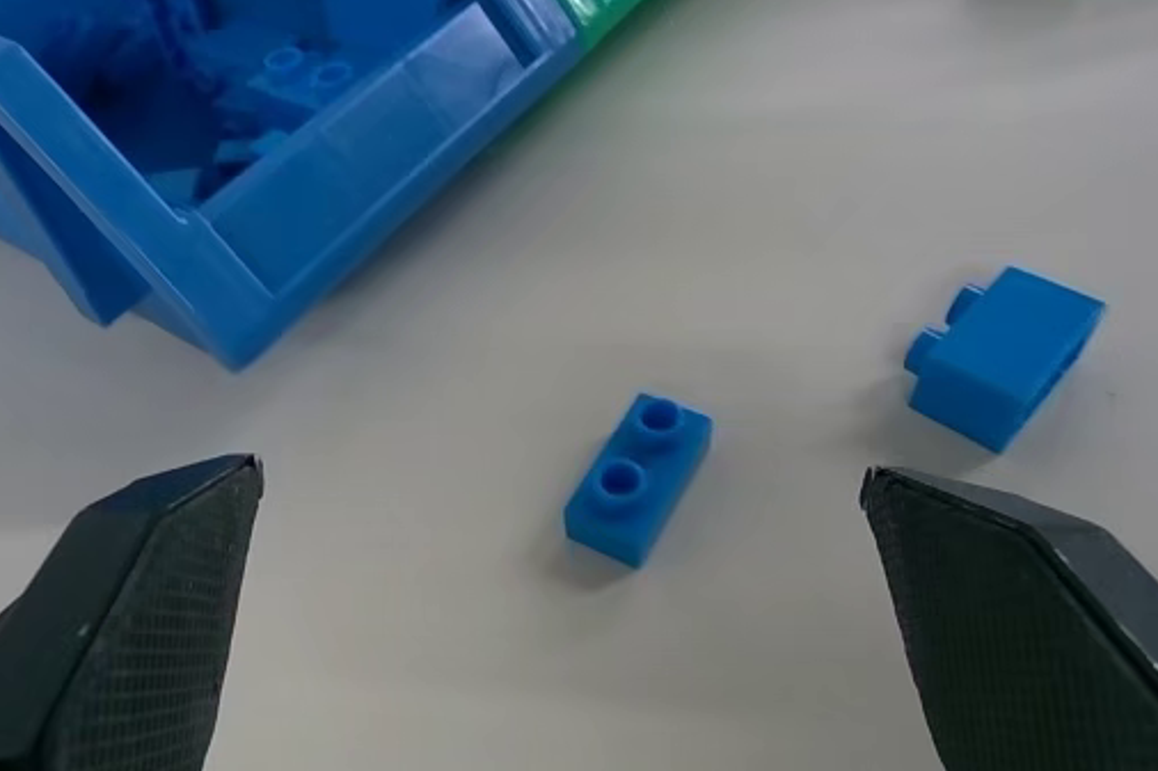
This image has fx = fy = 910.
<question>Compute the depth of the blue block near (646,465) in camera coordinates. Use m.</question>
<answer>Somewhere near 0.167m.</answer>
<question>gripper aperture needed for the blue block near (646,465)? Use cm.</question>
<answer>The blue block near (646,465): about 1.6cm.</answer>
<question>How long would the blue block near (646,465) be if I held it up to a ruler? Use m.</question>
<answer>It measures roughly 0.032m.</answer>
